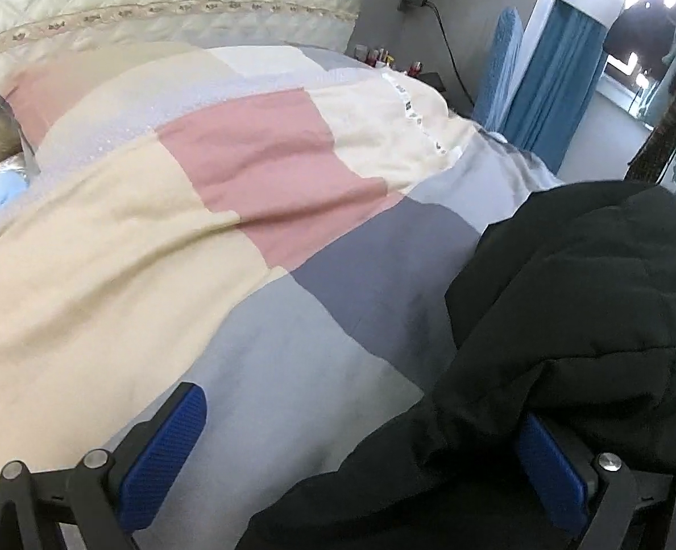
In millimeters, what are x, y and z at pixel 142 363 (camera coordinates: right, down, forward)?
(-96, 42, 148)

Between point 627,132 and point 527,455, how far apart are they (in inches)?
86.23

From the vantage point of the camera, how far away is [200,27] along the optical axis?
44.3cm

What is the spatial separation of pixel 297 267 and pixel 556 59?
1918 mm

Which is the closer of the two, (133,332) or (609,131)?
(133,332)

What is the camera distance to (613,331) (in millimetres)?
76

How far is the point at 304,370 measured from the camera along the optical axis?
17.7 cm

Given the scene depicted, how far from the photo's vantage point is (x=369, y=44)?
0.962 m

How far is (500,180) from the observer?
1.521 feet

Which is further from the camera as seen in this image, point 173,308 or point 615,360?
point 173,308

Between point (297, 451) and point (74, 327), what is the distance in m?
0.131

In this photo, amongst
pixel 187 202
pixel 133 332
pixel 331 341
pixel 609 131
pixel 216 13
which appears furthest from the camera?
pixel 609 131

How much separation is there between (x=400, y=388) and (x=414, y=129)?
416 mm

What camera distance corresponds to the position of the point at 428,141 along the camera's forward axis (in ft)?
1.589

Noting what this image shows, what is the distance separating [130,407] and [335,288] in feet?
0.479

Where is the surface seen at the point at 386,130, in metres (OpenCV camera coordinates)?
(0.064, -0.195, 0.439)

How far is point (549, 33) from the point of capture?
1.242 meters

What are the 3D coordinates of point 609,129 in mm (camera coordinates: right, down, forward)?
(1515, -836, 1397)

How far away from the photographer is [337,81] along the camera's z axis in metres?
0.405

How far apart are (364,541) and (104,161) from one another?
10.97 inches

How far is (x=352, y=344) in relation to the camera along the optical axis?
0.200 m

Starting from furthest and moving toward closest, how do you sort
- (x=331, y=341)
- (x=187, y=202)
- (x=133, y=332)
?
(x=187, y=202)
(x=331, y=341)
(x=133, y=332)

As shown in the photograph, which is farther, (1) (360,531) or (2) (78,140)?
(2) (78,140)
